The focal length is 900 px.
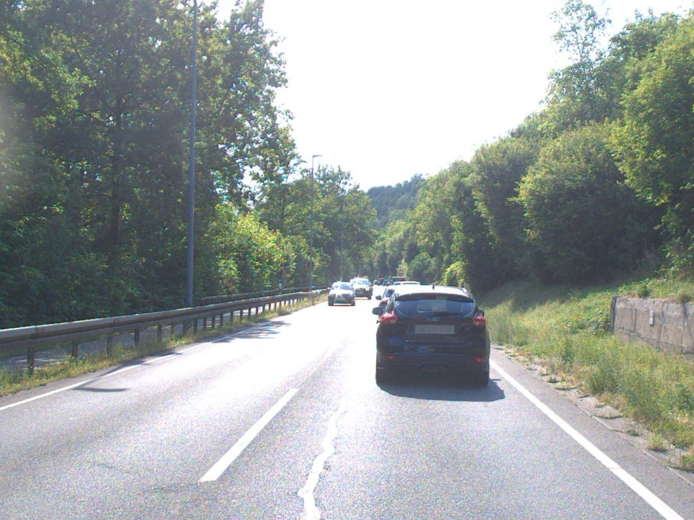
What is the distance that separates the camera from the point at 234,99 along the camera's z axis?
46.2m

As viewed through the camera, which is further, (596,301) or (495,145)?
(495,145)

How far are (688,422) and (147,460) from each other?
222 inches

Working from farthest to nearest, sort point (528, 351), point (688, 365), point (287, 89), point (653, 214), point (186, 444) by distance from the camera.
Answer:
1. point (287, 89)
2. point (653, 214)
3. point (528, 351)
4. point (688, 365)
5. point (186, 444)

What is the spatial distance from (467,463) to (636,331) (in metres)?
11.6

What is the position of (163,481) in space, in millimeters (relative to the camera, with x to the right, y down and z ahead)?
(-1392, 1615, 6963)

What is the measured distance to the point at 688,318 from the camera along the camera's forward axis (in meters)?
14.8

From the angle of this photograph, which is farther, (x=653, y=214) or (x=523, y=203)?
(x=523, y=203)

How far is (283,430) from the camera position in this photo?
30.3 ft

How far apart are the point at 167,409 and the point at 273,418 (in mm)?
1523

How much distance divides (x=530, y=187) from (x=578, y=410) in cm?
2455

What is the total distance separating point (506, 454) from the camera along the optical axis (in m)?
7.96

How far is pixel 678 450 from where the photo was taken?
7838mm

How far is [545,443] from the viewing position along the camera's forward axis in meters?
8.65

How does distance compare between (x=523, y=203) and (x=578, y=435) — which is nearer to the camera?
(x=578, y=435)

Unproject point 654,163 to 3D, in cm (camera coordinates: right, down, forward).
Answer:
(819, -246, 2339)

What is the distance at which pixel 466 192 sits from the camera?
2006 inches

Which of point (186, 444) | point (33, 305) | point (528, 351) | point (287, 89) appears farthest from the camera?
point (287, 89)

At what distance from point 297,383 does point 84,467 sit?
6.33 meters

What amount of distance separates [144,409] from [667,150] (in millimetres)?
17450

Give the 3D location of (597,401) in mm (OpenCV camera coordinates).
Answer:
(3364, 1821, 11821)

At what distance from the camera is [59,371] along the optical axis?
15.5m

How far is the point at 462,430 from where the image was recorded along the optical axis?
9.21 metres
